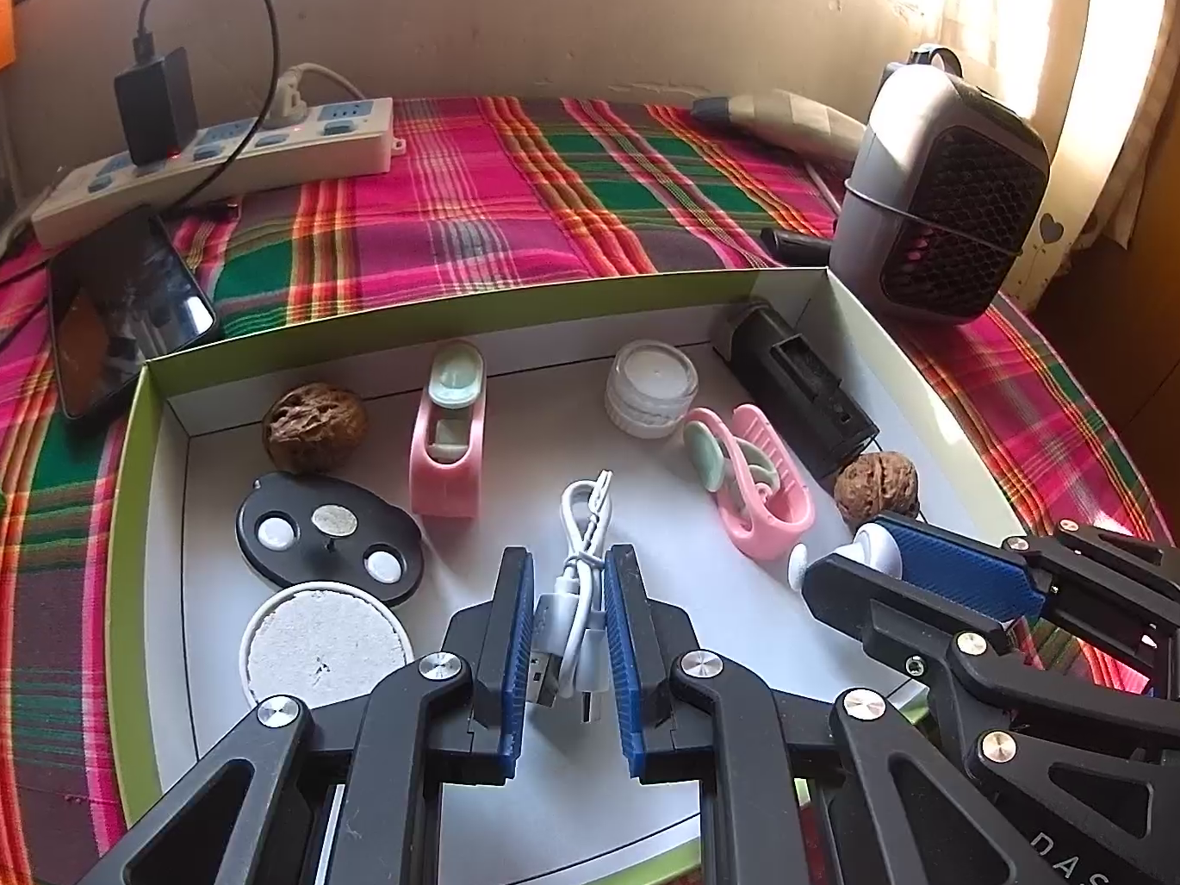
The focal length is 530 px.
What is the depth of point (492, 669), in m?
0.08
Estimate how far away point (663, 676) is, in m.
0.08
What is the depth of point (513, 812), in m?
0.10
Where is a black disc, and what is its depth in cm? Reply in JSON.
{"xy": [325, 527], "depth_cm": 10.4}
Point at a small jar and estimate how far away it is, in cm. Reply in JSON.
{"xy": [650, 391], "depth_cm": 15.4}
